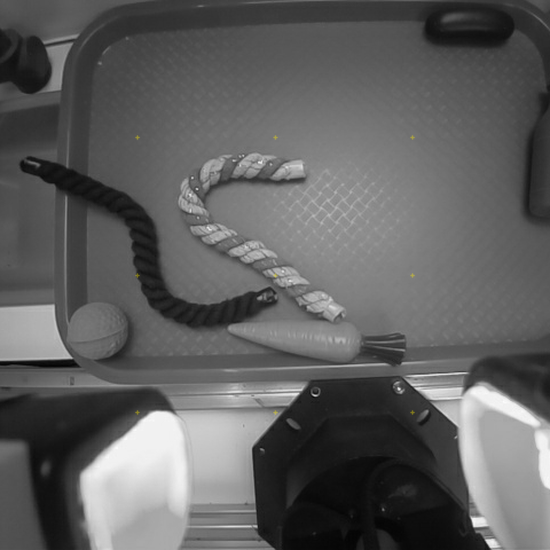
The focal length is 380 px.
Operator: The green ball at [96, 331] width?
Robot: 4.2 centimeters
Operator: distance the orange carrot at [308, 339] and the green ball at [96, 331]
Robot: 15.4 centimeters
